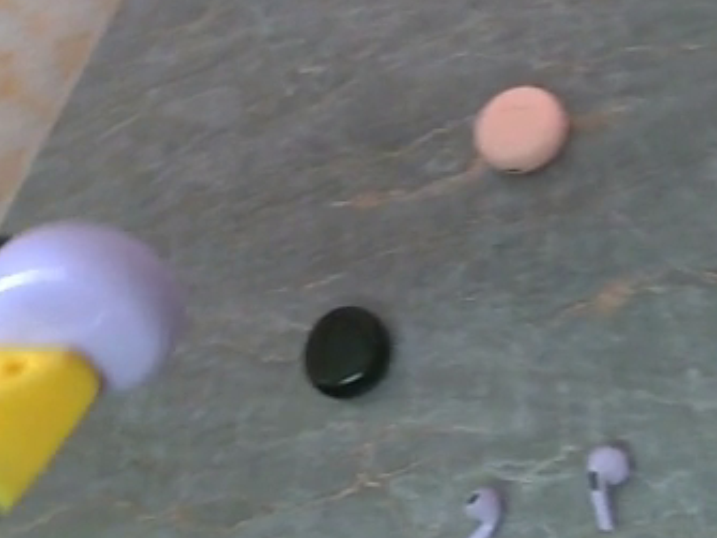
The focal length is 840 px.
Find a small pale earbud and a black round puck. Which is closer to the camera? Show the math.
Small pale earbud: pixel (608, 464), depth ~ 34.6 cm
Black round puck: pixel (352, 344), depth ~ 43.6 cm
Comparison: 34.6 < 43.6
Closer to the camera: small pale earbud
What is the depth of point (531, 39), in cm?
49.7
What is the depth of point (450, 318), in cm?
43.4
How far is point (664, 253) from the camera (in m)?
0.387
